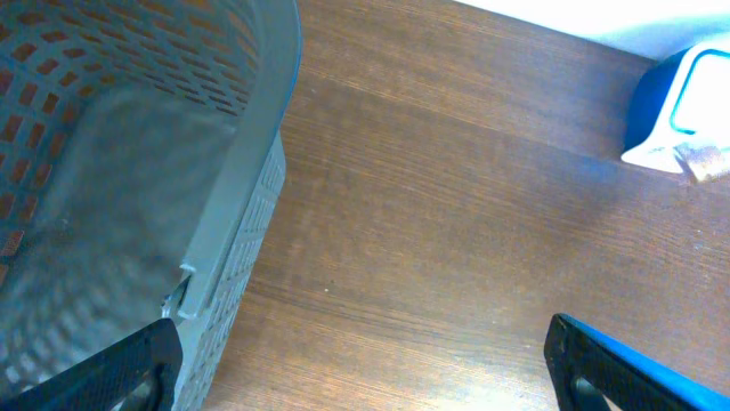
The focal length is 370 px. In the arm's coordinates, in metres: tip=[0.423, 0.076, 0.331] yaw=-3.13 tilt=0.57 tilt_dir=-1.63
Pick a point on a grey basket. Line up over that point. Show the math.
Grey basket: pixel (148, 81)
Spot straight below the gripper: (351, 267)
Error right in the image ~ -0.222 m
Error up in the image ~ 0.198 m
Image right, in the arm's axes = (cos(yaw), sin(yaw)) = (cos(-3.13), sin(-3.13)) = (-1.000, -0.012)
Image up, in the arm's axes = (-sin(yaw), cos(yaw)) = (0.012, -1.000)
Move = error right * image right + error up * image up = -0.222 * (-1.000, -0.012) + 0.198 * (0.012, -1.000) = (0.224, -0.195) m
Target = tip + move = (0.423, 0.076) + (0.224, -0.195) = (0.647, -0.119) m
Length of the move = sqrt(0.224**2 + (-0.195)**2) = 0.297 m
Lined up to begin with (within 0.02 m)? 0.297 >= 0.02, so no
